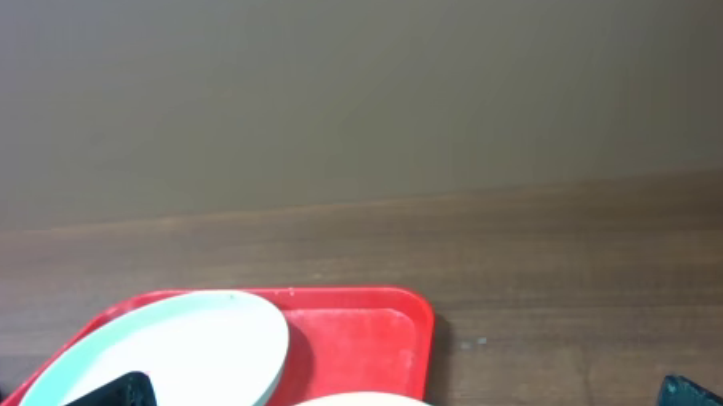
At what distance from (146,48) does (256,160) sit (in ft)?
0.571

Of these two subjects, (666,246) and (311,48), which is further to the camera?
(311,48)

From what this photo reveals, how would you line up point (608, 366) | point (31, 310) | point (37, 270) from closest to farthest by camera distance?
1. point (608, 366)
2. point (31, 310)
3. point (37, 270)

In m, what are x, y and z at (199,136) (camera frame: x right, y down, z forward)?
(-0.195, -0.080, 0.648)

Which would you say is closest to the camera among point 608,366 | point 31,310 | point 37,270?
point 608,366

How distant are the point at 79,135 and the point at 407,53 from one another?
0.423 meters

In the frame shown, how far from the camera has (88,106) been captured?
657 mm

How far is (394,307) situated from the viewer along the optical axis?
42.2 centimetres

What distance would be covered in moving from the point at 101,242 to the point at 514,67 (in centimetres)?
53.2

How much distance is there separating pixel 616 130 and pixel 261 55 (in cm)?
40.5

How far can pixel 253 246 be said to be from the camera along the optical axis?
1.906ft

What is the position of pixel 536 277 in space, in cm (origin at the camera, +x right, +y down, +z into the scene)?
(15.1, 6.4, 43.5)

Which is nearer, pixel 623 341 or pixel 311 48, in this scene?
pixel 623 341

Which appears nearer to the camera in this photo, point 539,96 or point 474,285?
point 474,285

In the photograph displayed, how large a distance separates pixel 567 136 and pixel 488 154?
0.090m

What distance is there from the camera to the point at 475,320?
39.6 centimetres

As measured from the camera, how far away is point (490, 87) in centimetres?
56.1

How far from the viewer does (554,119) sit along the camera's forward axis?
564 mm

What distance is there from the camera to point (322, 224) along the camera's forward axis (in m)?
0.603

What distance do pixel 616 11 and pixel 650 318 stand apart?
31.8 cm

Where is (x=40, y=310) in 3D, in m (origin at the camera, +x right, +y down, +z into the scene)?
(-0.313, 0.106, 0.532)

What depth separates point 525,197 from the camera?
57.8 centimetres

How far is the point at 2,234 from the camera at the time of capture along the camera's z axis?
29.54 inches
